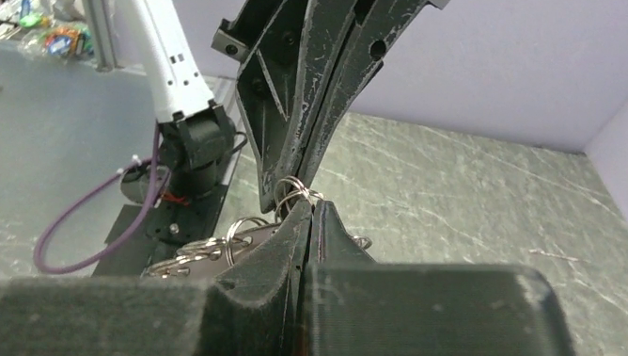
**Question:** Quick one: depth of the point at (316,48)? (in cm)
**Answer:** 16.1 centimeters

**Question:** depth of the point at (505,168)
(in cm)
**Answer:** 76.8 centimeters

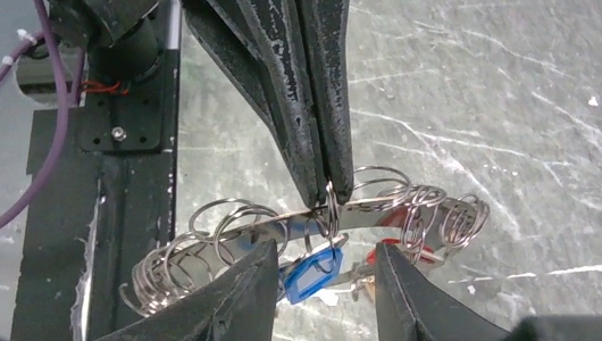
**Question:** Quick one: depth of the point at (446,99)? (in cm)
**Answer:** 50.3 centimeters

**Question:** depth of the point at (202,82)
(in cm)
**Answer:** 50.4 centimeters

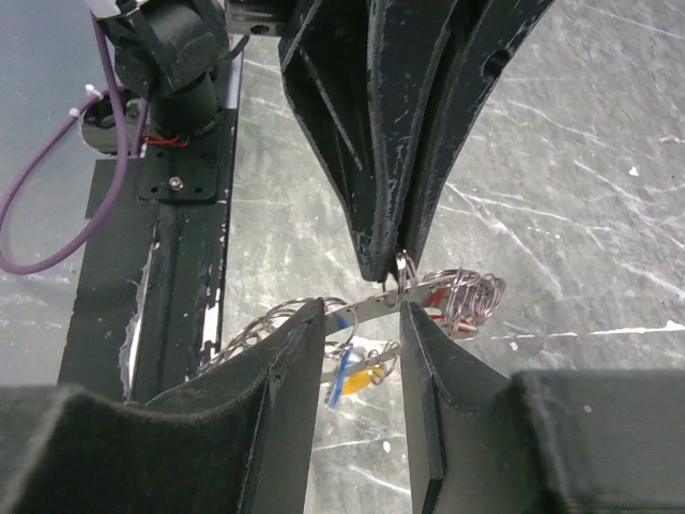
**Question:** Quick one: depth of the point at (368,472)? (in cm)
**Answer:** 35.9 centimeters

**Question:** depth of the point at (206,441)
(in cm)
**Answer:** 5.1 centimeters

